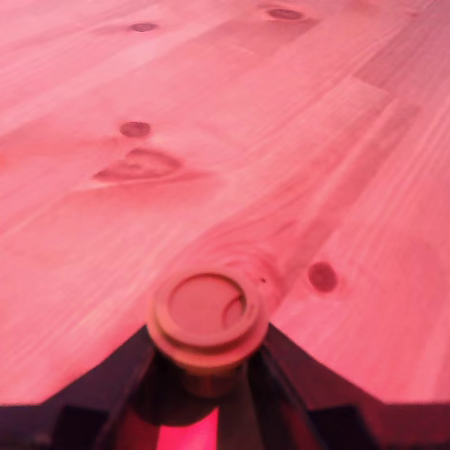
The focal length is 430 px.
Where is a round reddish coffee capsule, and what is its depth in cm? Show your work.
Location: (207, 319)
Edge pixels: (168, 279), (246, 358)
Size in the image = √((246 − 168)² + (358 − 279)²) = 111 px
Physical size ≈ 2.7 cm
Distance from the camera = focal length × physical size ÷ size in the image = 430 × 2.7 ÷ 111 = 10.5 cm
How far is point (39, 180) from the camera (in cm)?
17.4
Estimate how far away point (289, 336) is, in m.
0.139
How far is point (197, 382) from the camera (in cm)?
10.7
